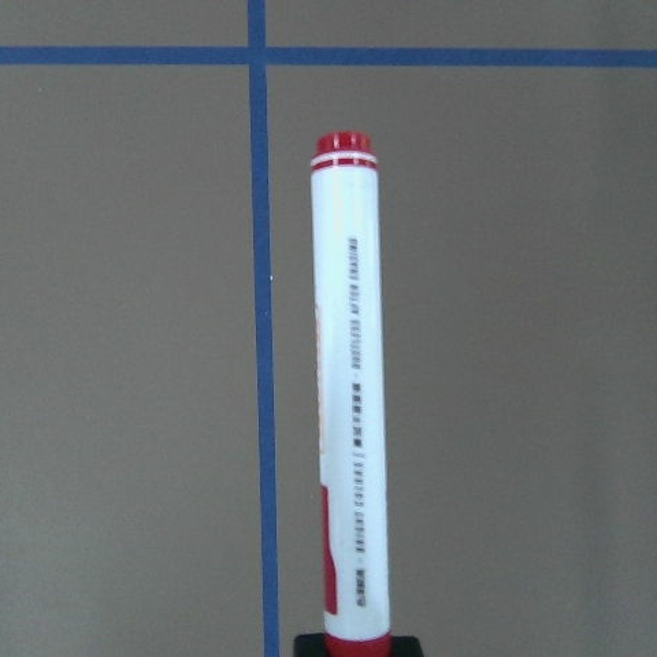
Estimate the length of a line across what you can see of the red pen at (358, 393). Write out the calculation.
Real size ~ 1.3 cm
Edge pixels: (318, 395), (383, 393)
Size in pixels = sqrt((383 - 318)**2 + (395 - 393)**2) = 65 px
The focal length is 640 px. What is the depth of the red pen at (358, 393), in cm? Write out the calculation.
Distance = focal length * real size / size in pixels = 640 * 1.3 / 65 = 12.8 cm
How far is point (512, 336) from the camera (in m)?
0.398
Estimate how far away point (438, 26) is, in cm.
36.7
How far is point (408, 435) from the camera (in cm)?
40.1
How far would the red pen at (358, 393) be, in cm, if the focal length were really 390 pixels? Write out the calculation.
Distance = focal length * real size / size in pixels = 390 * 1.3 / 65 = 7.8 cm
